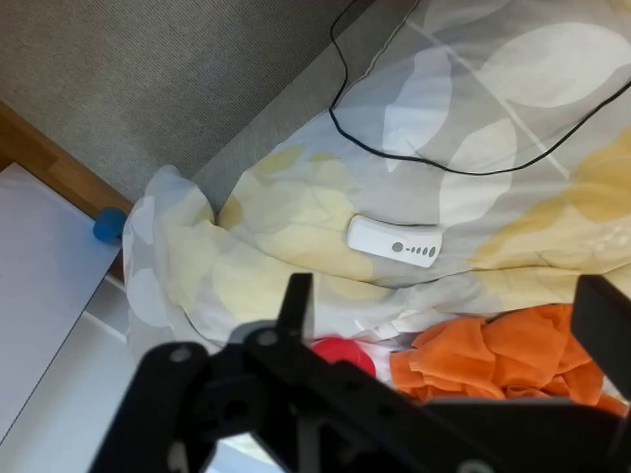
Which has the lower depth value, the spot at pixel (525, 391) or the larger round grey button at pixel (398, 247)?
The larger round grey button at pixel (398, 247).
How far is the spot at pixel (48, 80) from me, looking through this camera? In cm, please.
122.8 cm.
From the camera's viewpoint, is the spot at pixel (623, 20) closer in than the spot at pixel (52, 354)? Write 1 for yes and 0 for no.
1
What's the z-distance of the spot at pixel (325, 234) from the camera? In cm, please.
66.6 cm.
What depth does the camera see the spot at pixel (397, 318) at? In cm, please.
72.2 cm.
